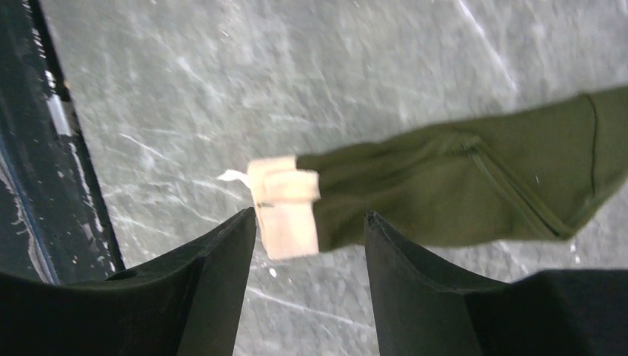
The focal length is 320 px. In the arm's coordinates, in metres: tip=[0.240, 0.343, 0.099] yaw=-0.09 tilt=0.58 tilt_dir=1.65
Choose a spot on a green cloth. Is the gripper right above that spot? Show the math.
Green cloth: at (509, 177)
Spot straight below the gripper: (322, 177)
Offset right in the picture: about 0.118 m
Offset up in the picture: about 0.002 m
Picture right, in the arm's axes = (cos(yaw), sin(yaw)) = (cos(-0.09), sin(-0.09)) = (0.996, -0.090)
Picture up, in the arm's axes = (-sin(yaw), cos(yaw)) = (0.090, 0.996)
Move = offset right * picture right + offset up * picture up = 0.118 * (0.996, -0.090) + 0.002 * (0.090, 0.996) = (0.118, -0.009) m
Goal = tip + move = (0.240, 0.343) + (0.118, -0.009) = (0.358, 0.334) m
Distance to move = sqrt(0.118^2 + (-0.009)^2) = 0.118 m
Lined up (within 0.02 m)? 0.118 >= 0.02, so no
